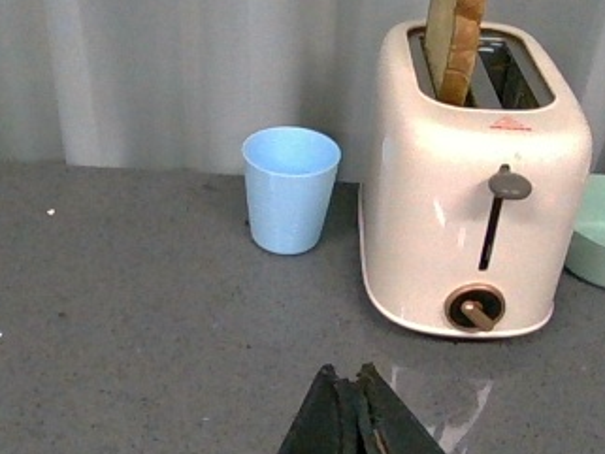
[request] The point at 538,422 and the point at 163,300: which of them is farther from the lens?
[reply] the point at 163,300
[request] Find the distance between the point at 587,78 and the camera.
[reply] about 66.5 centimeters
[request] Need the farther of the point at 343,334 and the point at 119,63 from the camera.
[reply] the point at 119,63
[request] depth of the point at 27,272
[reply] about 58.2 centimeters
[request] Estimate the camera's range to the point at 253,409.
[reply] about 47.8 centimeters
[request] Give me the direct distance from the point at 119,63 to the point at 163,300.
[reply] about 23.5 centimeters
